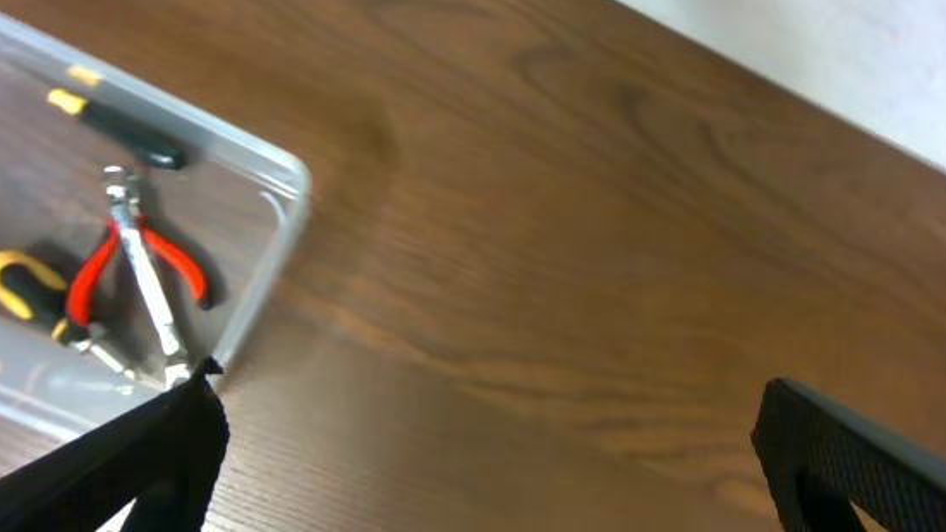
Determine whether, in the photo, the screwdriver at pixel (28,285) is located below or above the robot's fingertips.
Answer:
above
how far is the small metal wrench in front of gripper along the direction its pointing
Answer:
approx. 305 mm
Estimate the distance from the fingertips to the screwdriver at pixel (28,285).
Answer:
approx. 391 mm
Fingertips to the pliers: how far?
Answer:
approx. 387 mm
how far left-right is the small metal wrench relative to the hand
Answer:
left by 269 mm
